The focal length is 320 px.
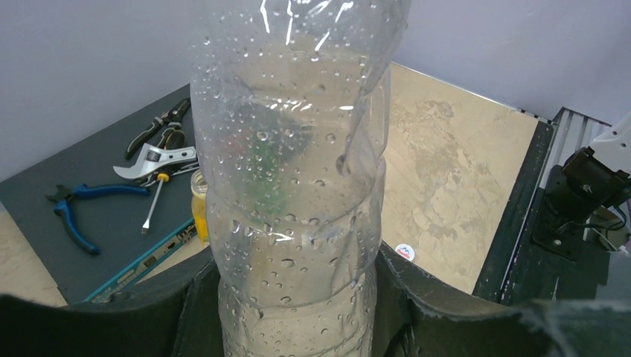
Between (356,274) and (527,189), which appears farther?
(527,189)

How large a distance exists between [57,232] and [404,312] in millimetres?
562

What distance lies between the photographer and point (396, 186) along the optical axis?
1.933 feet

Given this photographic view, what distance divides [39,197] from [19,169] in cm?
8.2

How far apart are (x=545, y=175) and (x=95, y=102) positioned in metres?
0.857

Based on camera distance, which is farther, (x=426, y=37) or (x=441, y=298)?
(x=426, y=37)

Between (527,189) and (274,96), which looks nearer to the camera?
(274,96)

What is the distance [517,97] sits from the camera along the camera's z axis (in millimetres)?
764

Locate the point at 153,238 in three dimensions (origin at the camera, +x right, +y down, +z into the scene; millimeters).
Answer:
(-242, 85, 465)

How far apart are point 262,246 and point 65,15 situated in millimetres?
615

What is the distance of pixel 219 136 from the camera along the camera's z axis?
86 mm

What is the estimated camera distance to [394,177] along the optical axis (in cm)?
60.2

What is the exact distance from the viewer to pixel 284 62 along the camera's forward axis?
0.078 metres

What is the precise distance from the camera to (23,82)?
0.486 metres

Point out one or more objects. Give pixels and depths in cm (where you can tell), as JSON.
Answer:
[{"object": "silver wrench", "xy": [152, 161], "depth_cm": 51.3}, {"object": "white cap", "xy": [405, 251]}, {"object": "dark mat", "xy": [67, 245], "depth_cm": 45.2}, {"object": "screwdriver", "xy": [146, 222], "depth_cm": 46.4}, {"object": "table", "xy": [446, 172], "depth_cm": 61.2}, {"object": "big clear bottle", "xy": [298, 163]}]

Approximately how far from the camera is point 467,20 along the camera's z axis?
71.8cm

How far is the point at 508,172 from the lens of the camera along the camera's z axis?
617 mm

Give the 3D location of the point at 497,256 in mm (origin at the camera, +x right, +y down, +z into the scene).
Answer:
(284, 123, 509)
